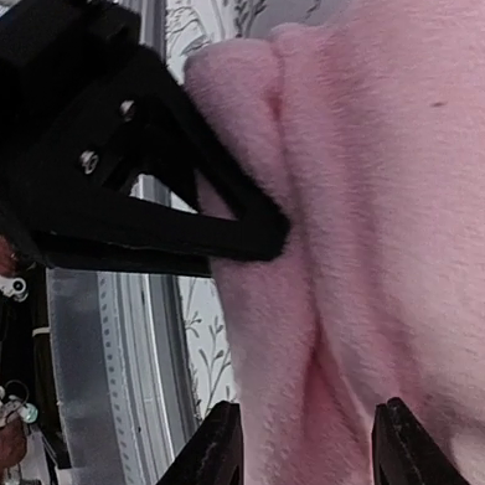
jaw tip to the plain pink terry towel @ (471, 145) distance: 7.7 cm
